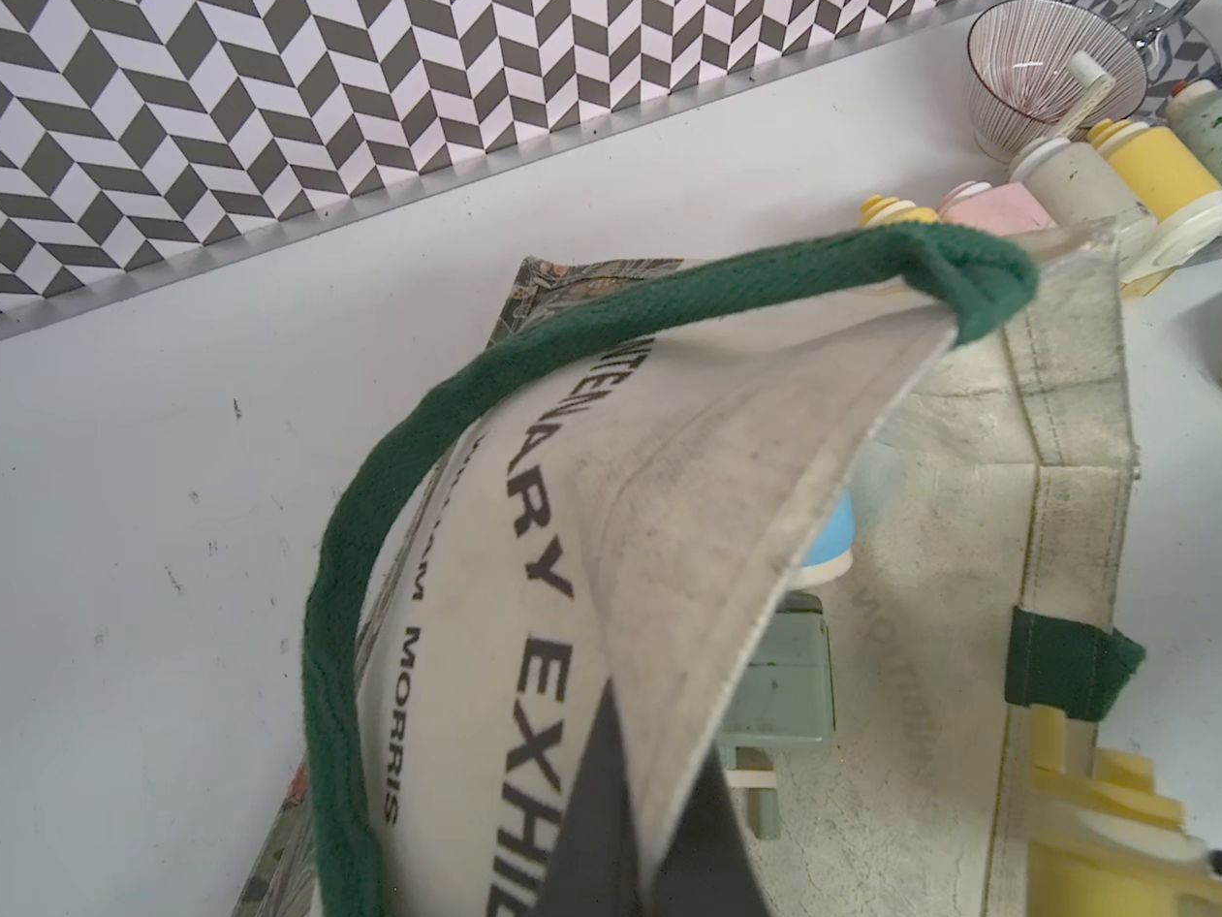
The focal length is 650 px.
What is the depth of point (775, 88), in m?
0.576
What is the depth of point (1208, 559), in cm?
38.7
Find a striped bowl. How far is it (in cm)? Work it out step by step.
Location: (1027, 35)
Opposite edges: (969, 95), (1125, 36)
Size in the image = sqrt((1125 - 969)^2 + (95 - 36)^2) = 167 px
Actual size ≈ 12.8 cm
Distance = focal length * actual size / size in the image = 650 * 12.8 / 167 = 49.8 cm
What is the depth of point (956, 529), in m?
0.257
